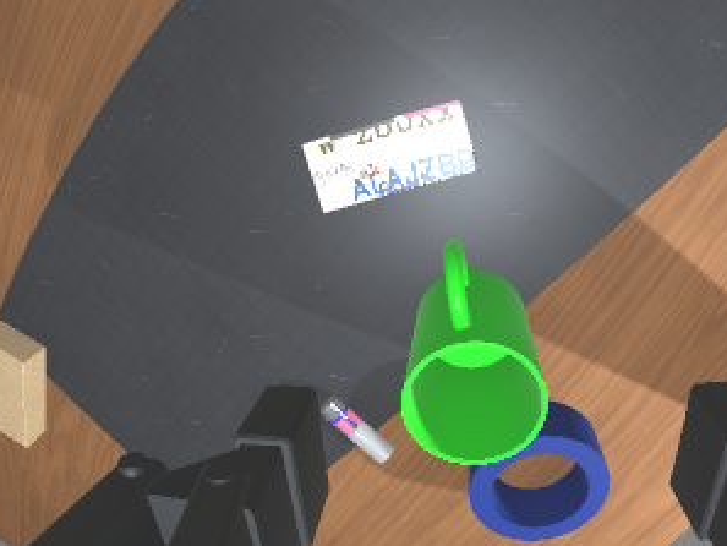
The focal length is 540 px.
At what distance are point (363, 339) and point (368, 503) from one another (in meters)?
0.17

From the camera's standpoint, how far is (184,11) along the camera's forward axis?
1.118ft

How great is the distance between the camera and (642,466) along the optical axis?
0.40 meters

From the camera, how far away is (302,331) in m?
0.40

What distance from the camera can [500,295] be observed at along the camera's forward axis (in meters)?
0.33

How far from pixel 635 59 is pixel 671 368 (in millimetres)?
234

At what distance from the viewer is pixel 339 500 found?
0.46 metres

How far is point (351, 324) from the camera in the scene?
1.297ft

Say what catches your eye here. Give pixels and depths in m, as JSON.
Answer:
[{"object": "mug", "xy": [473, 383], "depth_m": 0.365}, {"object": "box", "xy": [390, 155], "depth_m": 0.326}, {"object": "battery", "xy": [356, 429], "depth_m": 0.406}]

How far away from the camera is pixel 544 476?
41.3cm

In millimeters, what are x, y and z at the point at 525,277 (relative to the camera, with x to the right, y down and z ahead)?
(112, 3, 361)

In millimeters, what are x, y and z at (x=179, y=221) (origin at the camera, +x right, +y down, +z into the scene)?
(-140, -39, 393)

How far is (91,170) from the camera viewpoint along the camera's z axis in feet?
1.29
